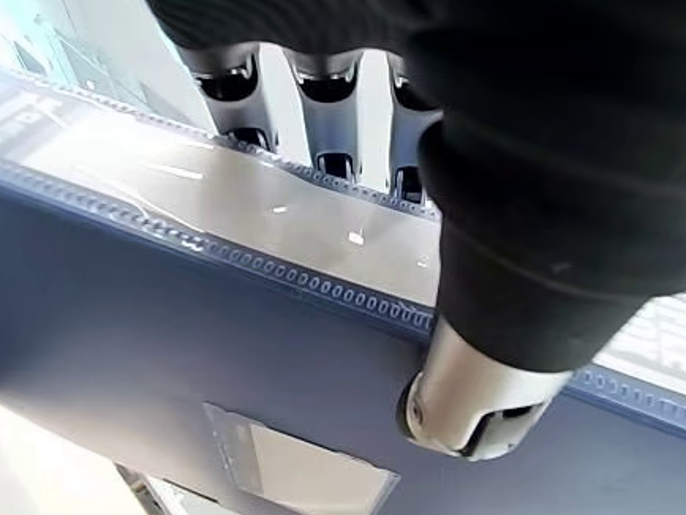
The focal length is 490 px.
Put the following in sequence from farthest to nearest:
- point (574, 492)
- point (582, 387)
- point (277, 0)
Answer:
point (574, 492), point (582, 387), point (277, 0)

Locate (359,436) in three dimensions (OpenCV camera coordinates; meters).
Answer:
(0.005, 0.059, 0.158)

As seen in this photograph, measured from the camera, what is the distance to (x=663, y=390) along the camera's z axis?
4.34 inches

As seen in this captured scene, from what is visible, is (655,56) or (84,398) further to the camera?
(84,398)

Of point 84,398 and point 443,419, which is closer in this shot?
point 443,419

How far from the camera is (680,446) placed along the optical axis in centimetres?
10.5

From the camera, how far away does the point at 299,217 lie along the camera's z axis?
5.24 inches

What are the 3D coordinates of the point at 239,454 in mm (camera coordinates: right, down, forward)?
(-45, 86, 211)

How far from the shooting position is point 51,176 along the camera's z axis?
14.0 cm

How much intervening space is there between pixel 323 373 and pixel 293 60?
0.269ft

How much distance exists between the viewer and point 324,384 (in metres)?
0.14

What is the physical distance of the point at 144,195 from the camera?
0.14 meters

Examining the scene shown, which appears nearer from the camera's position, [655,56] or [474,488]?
[655,56]

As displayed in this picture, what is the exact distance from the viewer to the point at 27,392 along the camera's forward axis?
248mm

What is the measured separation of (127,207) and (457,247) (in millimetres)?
97

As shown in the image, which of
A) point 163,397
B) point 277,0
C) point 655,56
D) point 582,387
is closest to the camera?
point 655,56

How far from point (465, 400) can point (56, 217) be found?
11.2 centimetres

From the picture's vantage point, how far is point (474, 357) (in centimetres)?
7.8

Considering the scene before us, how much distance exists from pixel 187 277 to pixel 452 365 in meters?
0.07

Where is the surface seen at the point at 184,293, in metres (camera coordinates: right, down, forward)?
(-0.042, 0.010, 0.134)

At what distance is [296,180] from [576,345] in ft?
0.30

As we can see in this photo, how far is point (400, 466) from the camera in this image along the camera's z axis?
163 millimetres
